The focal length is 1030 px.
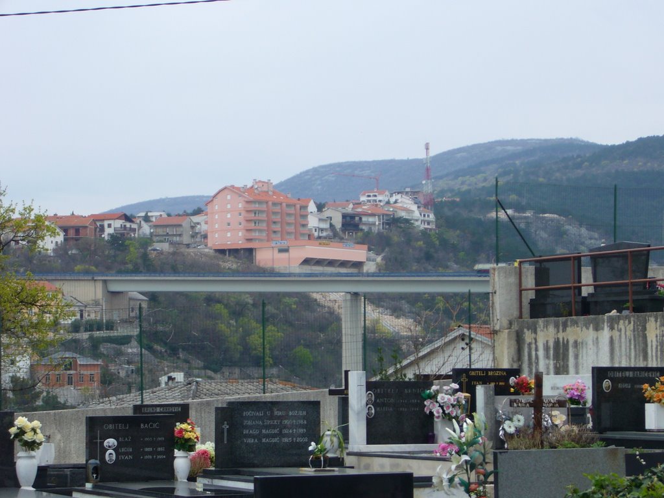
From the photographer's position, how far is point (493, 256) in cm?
2877

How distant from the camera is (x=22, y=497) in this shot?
12266mm

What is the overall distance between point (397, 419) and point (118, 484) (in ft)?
13.6

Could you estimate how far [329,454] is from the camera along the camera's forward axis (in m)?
13.7

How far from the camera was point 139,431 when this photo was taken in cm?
1330

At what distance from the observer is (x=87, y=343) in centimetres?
2380

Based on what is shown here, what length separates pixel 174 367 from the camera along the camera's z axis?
24469mm

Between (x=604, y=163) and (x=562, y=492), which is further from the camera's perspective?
(x=604, y=163)

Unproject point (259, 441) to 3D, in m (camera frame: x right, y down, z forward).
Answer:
(-0.93, 2.47, 13.27)

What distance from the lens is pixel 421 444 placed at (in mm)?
14820

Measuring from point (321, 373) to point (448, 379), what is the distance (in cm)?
751

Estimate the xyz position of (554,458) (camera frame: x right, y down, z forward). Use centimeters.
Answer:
(186, 174, 862)

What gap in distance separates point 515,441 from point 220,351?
15.8 m

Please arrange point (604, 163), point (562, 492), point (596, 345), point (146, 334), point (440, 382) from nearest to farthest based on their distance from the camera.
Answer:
point (562, 492) → point (440, 382) → point (596, 345) → point (146, 334) → point (604, 163)

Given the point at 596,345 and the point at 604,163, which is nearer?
the point at 596,345

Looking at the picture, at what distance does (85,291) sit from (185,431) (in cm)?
5396

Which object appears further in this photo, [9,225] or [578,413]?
[9,225]

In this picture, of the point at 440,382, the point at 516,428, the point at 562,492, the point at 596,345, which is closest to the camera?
the point at 562,492

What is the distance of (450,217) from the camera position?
67938 millimetres

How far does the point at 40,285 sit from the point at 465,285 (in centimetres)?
3082

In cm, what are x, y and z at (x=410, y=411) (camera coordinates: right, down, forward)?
(114, 234, 1493)

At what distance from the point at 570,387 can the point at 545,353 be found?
19.0 feet

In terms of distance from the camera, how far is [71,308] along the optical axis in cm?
2950
